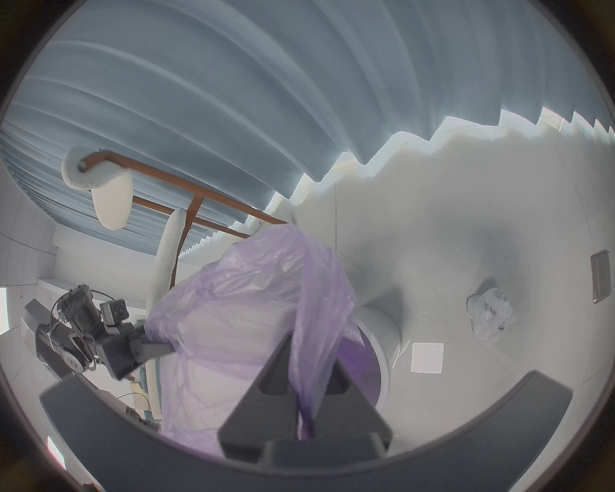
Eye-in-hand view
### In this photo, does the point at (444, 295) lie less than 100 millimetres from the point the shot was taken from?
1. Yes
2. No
2

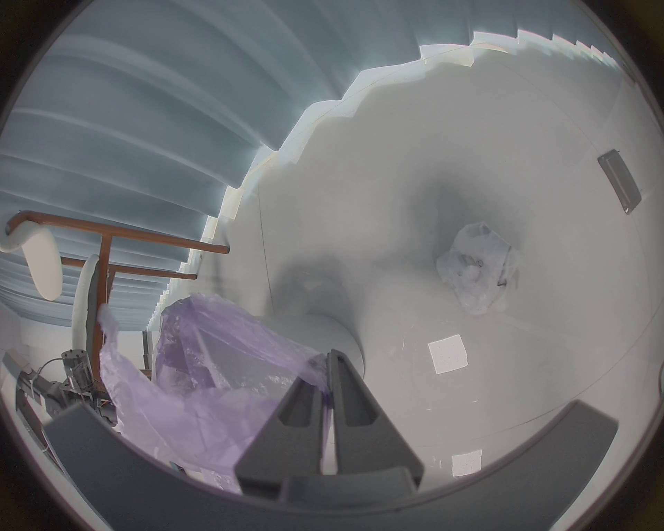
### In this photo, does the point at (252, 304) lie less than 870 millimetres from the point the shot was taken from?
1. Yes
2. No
1

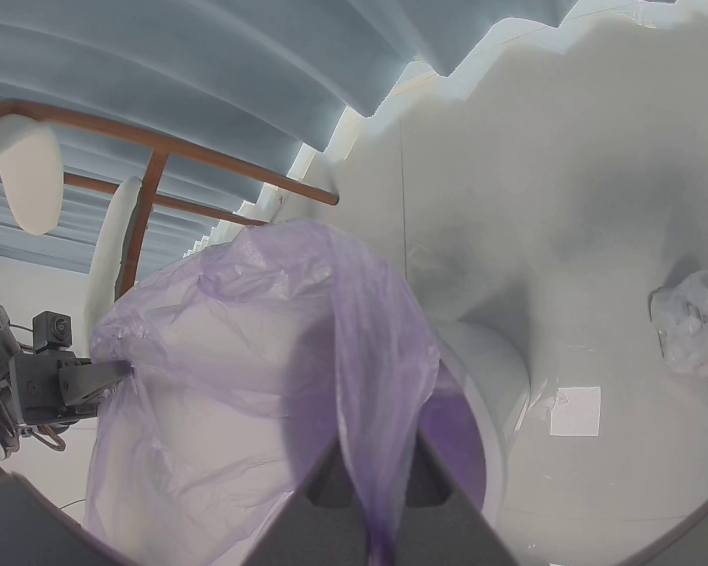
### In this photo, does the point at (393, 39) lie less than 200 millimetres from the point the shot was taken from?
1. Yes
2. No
2

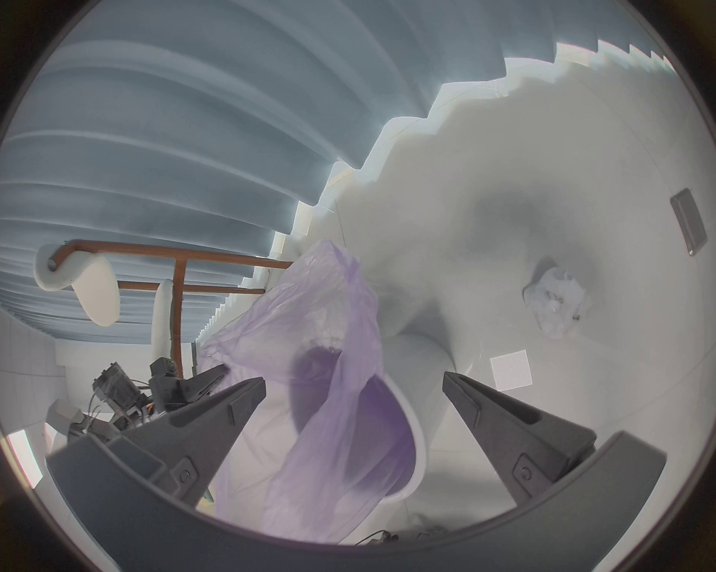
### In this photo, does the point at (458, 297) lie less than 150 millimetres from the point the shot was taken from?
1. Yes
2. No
2

